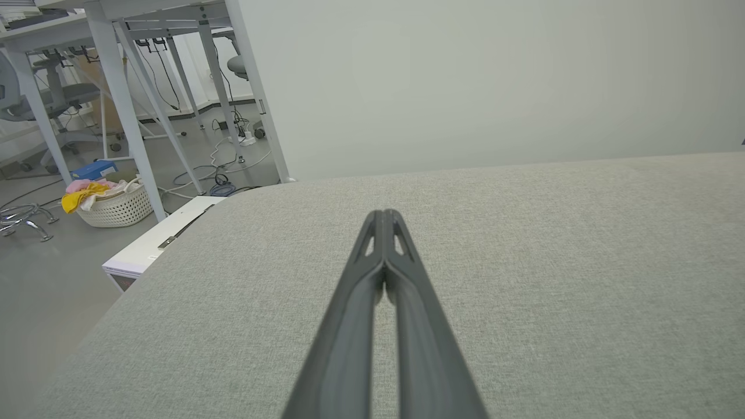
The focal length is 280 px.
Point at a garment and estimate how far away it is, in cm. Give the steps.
Location: (73, 198)
Opposite edges: (63, 206), (100, 184)
Span in pixels = √((100 − 63)² + (206 − 184)²) = 43 px
Physical span ≈ 16.7 cm
Distance from the camera = focal length × physical span ÷ span in pixels = 280 × 16.7 ÷ 43 = 108.7 cm
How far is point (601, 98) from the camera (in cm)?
59.4
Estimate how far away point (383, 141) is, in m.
0.701
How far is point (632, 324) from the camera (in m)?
0.209
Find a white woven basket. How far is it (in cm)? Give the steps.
Location: (117, 211)
Opposite edges: (109, 197), (124, 226)
Span in pixels = √((124 − 109)² + (226 − 197)²) = 33 px
Physical span ≈ 13.3 cm
Distance from the camera = focal length × physical span ÷ span in pixels = 280 × 13.3 ÷ 33 = 112.8 cm
